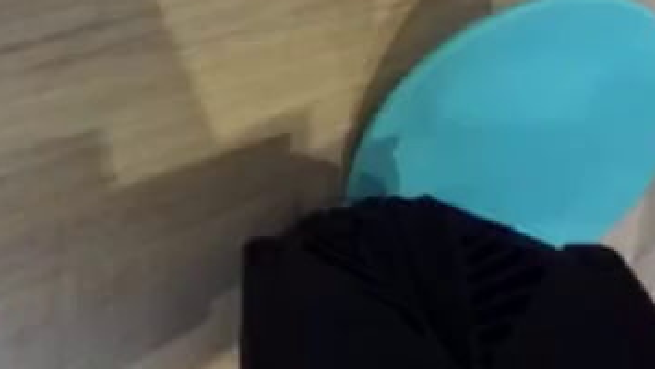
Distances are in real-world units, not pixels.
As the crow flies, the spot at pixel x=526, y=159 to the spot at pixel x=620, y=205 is four centimetres.
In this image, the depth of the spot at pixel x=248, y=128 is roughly sixteen centimetres.
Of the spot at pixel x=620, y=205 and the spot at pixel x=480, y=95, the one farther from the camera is the spot at pixel x=620, y=205.
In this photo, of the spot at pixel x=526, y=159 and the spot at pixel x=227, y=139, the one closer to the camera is the spot at pixel x=227, y=139.
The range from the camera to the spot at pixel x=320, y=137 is eighteen centimetres.
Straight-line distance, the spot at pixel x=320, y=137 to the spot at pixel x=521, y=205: seven centimetres.
